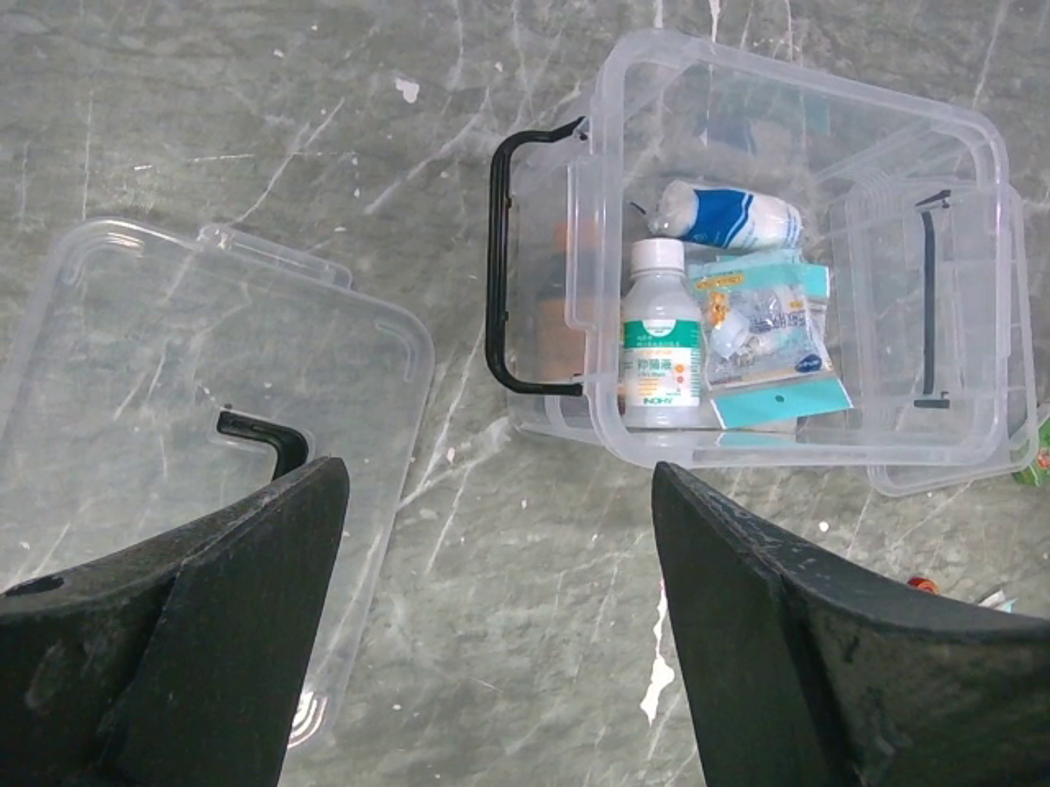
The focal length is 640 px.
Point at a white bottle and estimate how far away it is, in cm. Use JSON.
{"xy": [661, 376], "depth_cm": 32.6}
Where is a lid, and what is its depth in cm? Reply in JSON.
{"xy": [155, 332], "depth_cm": 28.9}
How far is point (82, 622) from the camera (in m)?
0.06
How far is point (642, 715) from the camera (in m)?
0.37
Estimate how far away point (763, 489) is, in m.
0.40
